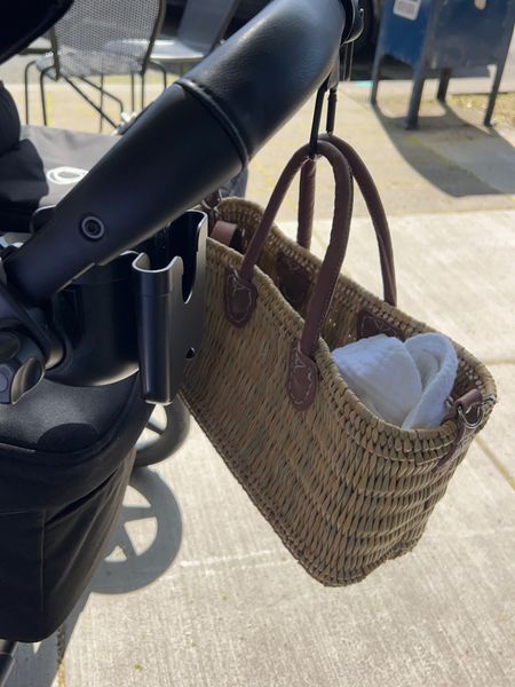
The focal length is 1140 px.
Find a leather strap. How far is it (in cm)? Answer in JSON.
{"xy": [324, 281], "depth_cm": 93.4}
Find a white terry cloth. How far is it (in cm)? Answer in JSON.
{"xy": [401, 377], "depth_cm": 95.1}
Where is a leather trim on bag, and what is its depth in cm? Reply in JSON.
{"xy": [465, 423], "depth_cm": 92.3}
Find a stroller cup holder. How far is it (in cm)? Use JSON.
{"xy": [169, 303], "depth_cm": 74.9}
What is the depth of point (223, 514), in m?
1.40
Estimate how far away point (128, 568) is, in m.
1.30
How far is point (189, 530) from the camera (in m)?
1.37
